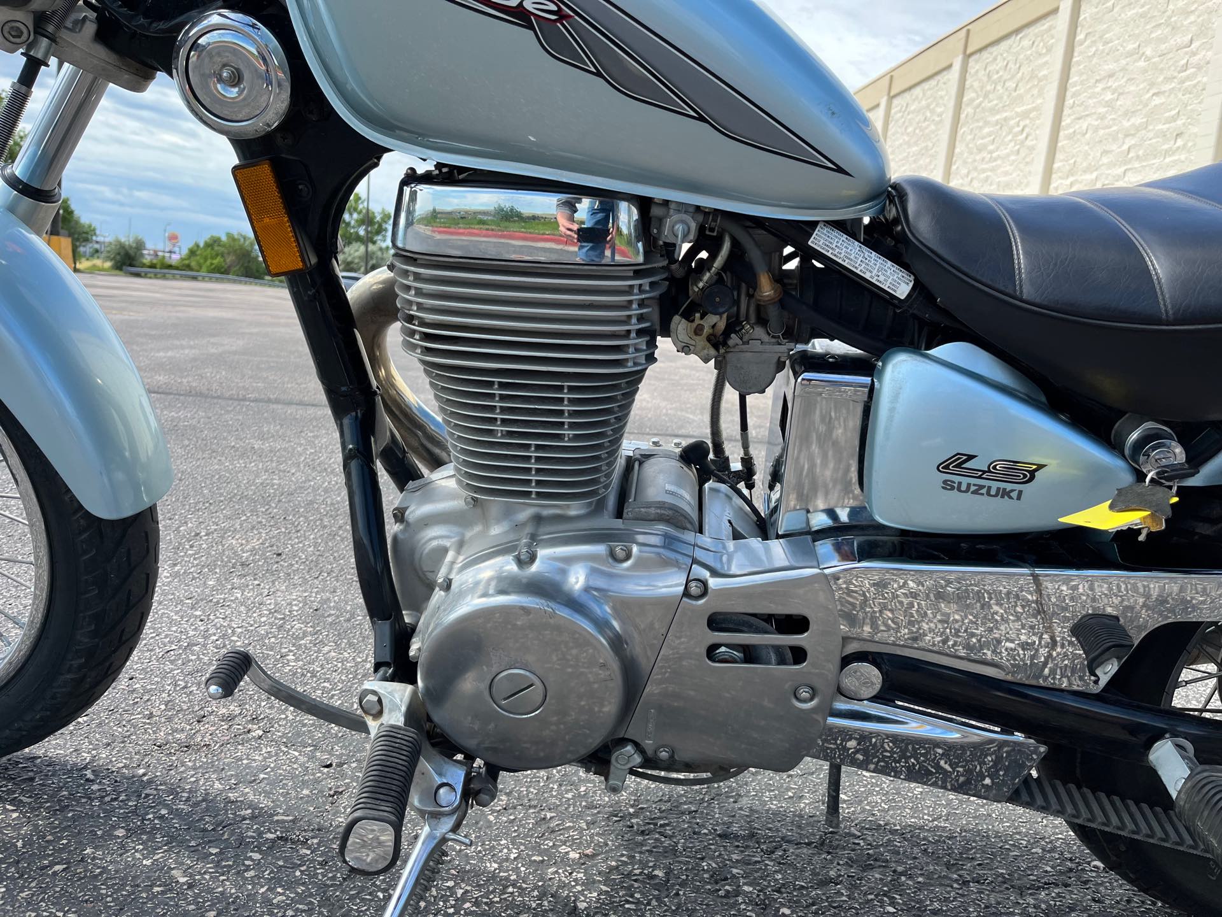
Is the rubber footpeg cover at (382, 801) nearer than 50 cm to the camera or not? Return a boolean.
False

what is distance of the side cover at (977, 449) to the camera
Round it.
About 91 cm.

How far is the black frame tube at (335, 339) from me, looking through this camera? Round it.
About 105 cm.

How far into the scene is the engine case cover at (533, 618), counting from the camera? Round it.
About 94 cm.

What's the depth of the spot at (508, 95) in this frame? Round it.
About 87 cm.

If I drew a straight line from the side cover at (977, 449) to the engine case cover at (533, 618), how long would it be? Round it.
About 36 cm.

